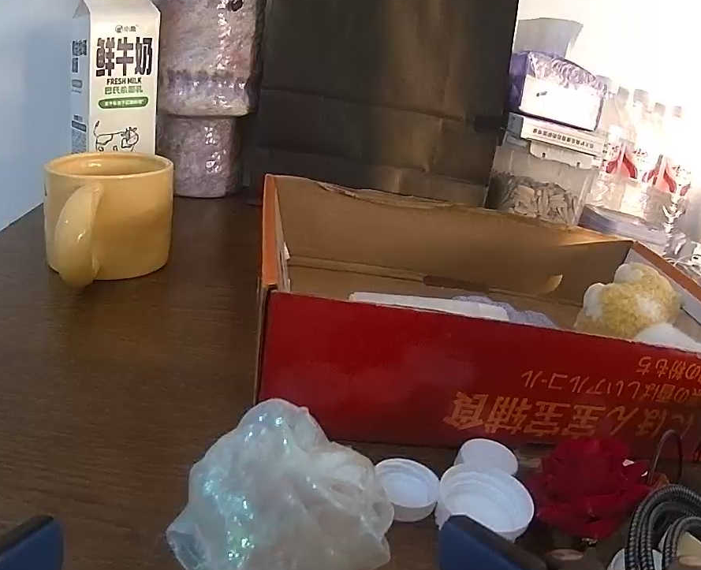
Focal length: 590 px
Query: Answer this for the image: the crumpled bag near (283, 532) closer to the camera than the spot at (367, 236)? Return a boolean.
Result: True
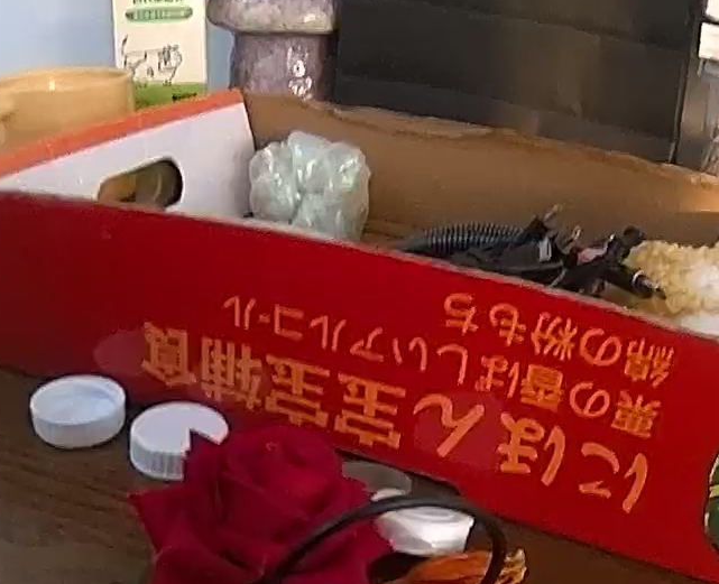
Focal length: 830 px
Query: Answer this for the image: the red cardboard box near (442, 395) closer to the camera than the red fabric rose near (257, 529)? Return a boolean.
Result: False
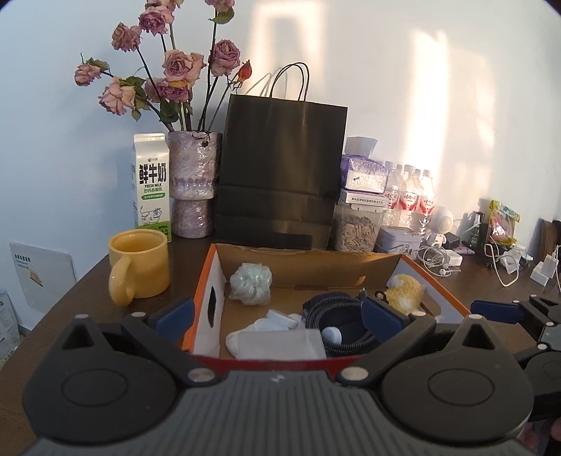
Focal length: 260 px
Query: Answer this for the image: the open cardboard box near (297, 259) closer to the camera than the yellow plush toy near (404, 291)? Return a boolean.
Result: False
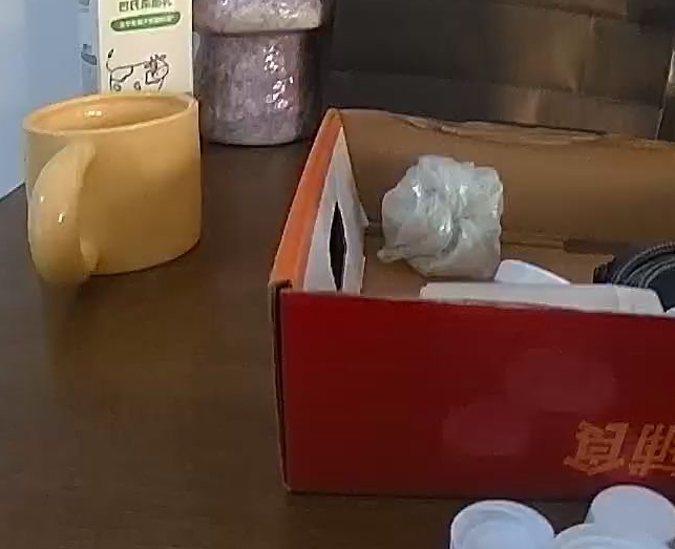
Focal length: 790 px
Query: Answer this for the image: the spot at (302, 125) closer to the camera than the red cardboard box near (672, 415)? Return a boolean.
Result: False
